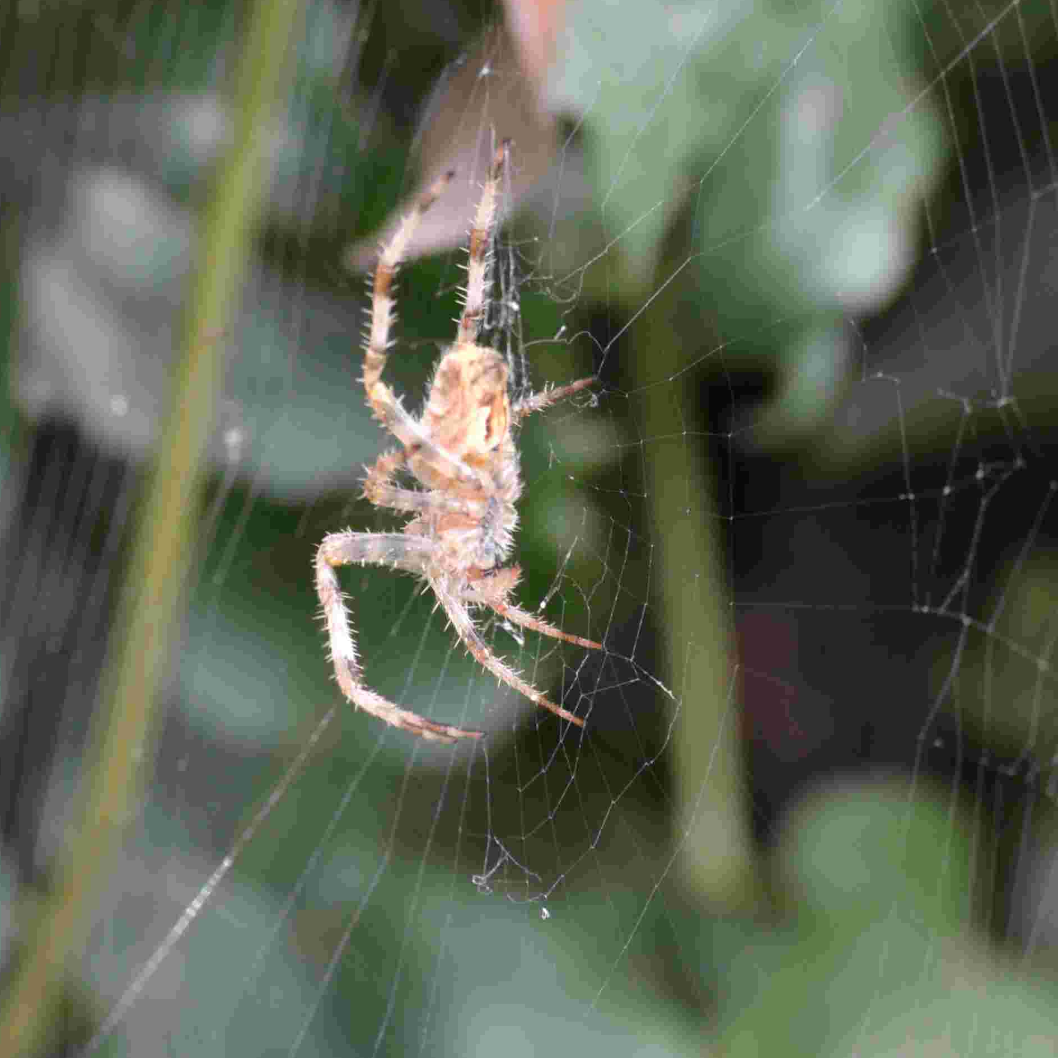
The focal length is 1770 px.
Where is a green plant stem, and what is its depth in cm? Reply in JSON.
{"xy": [696, 622], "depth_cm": 10.4}
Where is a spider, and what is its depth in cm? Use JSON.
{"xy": [444, 474], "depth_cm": 10.2}
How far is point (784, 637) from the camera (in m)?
0.107
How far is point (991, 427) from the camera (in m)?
0.106
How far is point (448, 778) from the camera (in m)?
0.111
